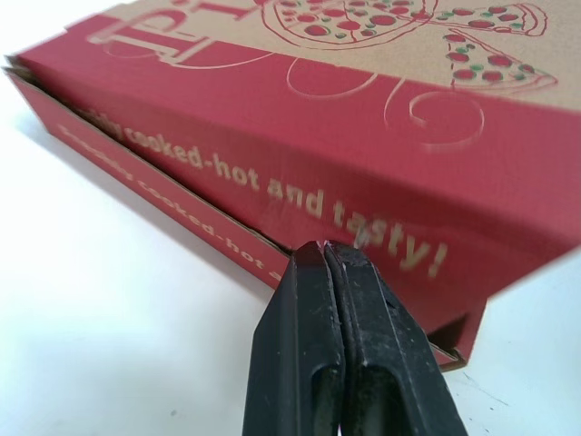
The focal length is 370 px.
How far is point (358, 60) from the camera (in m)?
0.117
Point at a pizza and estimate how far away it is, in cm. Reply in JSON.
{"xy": [328, 24], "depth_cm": 14.3}
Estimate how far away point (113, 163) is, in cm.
16.6
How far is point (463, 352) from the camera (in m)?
0.113
